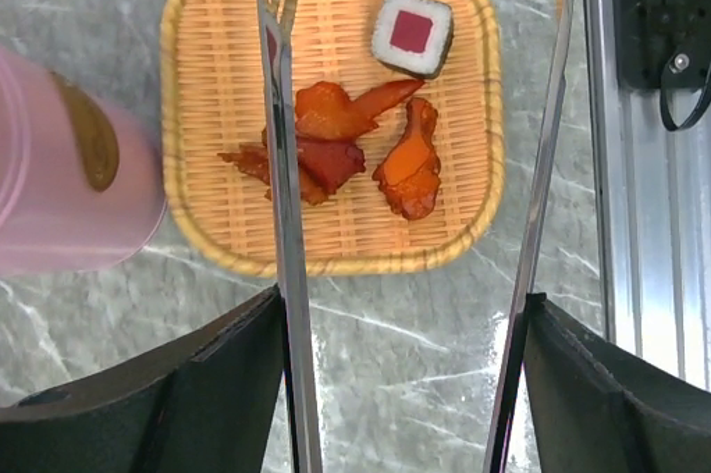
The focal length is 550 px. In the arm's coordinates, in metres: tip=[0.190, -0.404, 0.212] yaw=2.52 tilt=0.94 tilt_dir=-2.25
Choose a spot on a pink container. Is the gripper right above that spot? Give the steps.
Pink container: pixel (74, 199)
Spot straight below the gripper: (395, 282)
Gap right in the image ≈ -0.145 m
Gap up in the image ≈ 0.038 m
Image right, in the arm's axes = (cos(yaw), sin(yaw)) = (cos(2.52), sin(2.52)) = (-0.813, 0.582)
Image up, in the arm's axes = (-sin(yaw), cos(yaw)) = (-0.582, -0.813)
Move = gap right × image right + gap up × image up = -0.145 × (-0.813, 0.582) + 0.038 × (-0.582, -0.813) = (0.096, -0.115) m
New position = tip + move = (0.190, -0.404) + (0.096, -0.115) = (0.286, -0.519) m
Distance to move = √(0.096² + (-0.115)²) = 0.150 m
Lined up (within 0.02 m)? 0.150 ≥ 0.02, so no
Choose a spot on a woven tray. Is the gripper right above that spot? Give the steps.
Woven tray: pixel (213, 102)
Spot straight below the gripper: (395, 282)
Gap right in the image ≈ -0.111 m
Gap up in the image ≈ 0.106 m
Image right, in the arm's axes = (cos(yaw), sin(yaw)) = (cos(2.52), sin(2.52)) = (-0.813, 0.582)
Image up, in the arm's axes = (-sin(yaw), cos(yaw)) = (-0.582, -0.813)
Move = gap right × image right + gap up × image up = -0.111 × (-0.813, 0.582) + 0.106 × (-0.582, -0.813) = (0.029, -0.151) m
New position = tip + move = (0.190, -0.404) + (0.029, -0.151) = (0.219, -0.555) m
Distance to move = √(0.029² + (-0.151)²) = 0.154 m
Lined up (within 0.02 m)? 0.154 ≥ 0.02, so no
